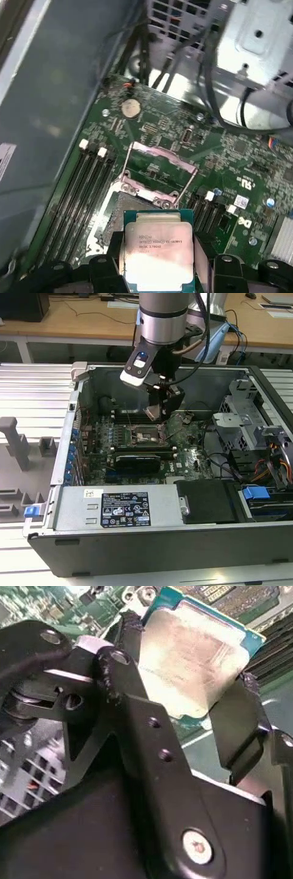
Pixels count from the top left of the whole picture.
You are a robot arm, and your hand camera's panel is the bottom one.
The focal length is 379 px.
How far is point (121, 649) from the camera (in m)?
0.119
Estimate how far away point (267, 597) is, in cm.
23.3
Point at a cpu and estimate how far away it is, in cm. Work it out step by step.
Location: (195, 664)
Endpoints: (140, 632), (230, 683)
Apparent size = √((230 - 140)² + (683 - 632)²) = 103 px
True size ≈ 4.1 cm
Depth = focal length × true size / apparent size = 379 × 4.1 / 103 = 15.1 cm
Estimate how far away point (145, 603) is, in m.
0.234
